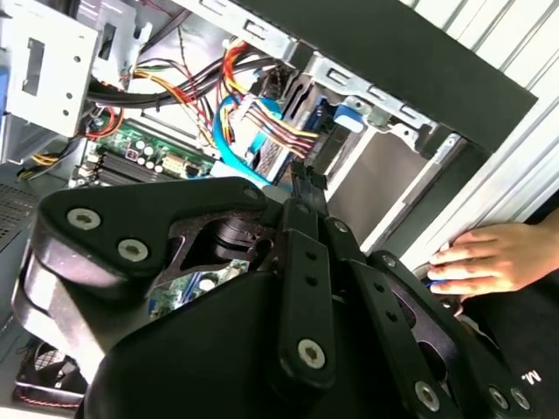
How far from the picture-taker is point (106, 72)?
27.3cm

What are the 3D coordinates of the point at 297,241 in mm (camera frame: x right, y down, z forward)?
(5, 9, 96)

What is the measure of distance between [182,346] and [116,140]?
1.097 feet

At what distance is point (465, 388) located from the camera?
84 mm

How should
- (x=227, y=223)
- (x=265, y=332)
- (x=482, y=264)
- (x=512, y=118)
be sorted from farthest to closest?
(x=482, y=264)
(x=512, y=118)
(x=227, y=223)
(x=265, y=332)

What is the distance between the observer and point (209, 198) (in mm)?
99

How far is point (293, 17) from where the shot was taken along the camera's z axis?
15.9cm

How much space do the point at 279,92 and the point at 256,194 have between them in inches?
8.52

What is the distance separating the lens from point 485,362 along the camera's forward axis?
8.9cm

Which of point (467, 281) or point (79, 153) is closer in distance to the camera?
point (79, 153)

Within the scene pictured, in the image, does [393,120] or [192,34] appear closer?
[393,120]

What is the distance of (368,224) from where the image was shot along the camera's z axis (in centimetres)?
28.8

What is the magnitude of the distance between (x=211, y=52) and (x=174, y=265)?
0.275m

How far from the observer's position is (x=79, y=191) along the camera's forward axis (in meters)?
0.076

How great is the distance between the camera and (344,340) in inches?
3.20

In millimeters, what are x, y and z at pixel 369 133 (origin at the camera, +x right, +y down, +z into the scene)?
(56, -45, 212)

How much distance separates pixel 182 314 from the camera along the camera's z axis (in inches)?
2.69

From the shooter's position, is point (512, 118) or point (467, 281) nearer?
point (512, 118)

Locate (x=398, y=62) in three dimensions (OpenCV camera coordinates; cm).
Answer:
(6.1, -7.3, 17.3)

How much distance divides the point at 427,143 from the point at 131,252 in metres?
0.184

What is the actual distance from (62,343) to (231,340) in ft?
0.129

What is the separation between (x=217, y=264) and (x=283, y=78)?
0.237 meters

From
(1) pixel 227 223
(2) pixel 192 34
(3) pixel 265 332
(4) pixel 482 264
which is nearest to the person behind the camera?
(3) pixel 265 332
